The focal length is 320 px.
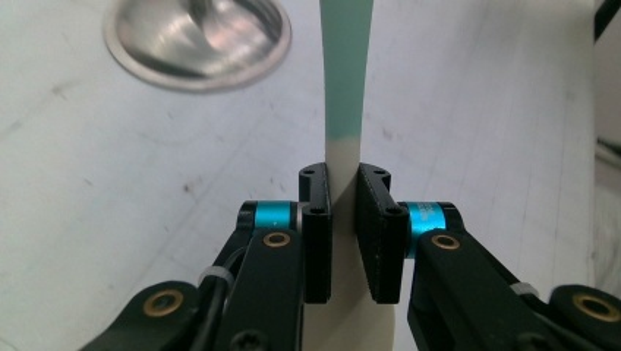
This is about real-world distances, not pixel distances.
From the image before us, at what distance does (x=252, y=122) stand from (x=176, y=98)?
5.8 cm

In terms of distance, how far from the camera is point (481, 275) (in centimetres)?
5.7

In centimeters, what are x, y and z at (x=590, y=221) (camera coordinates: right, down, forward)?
(20.7, 3.4, 23.3)

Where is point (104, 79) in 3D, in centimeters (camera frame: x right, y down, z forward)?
(-14.8, -6.9, 22.7)

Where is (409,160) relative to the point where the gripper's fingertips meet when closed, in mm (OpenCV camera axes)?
(63, -19, 120)

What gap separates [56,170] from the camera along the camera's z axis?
7.48 inches

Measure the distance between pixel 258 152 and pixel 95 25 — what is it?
0.174m

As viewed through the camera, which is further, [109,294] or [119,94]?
[119,94]

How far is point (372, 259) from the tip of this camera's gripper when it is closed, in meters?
0.037

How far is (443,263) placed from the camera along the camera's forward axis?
0.062 m

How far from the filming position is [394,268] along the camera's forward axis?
0.249ft

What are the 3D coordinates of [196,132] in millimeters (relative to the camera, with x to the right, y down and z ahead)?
(-78, -30, 218)

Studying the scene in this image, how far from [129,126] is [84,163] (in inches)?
1.40

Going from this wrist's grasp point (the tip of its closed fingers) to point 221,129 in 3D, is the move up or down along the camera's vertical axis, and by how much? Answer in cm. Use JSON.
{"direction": "up", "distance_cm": 4.0}

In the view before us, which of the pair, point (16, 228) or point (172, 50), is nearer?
point (16, 228)

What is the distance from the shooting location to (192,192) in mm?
197

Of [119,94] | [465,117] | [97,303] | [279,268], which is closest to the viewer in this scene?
[279,268]

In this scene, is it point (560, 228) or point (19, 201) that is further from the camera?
point (560, 228)

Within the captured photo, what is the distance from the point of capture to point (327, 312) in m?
0.095

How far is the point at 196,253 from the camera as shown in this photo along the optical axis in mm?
180

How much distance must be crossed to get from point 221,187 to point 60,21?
7.68 inches

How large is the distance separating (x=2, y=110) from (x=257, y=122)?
0.162 meters

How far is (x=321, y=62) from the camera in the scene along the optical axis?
26.9 cm

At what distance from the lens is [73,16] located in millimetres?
252

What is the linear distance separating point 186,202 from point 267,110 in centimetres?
8.9

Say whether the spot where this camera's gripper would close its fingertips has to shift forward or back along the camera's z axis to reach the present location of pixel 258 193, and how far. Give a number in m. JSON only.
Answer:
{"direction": "forward", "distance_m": 0.090}

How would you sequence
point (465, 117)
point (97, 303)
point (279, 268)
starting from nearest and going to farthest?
1. point (279, 268)
2. point (97, 303)
3. point (465, 117)
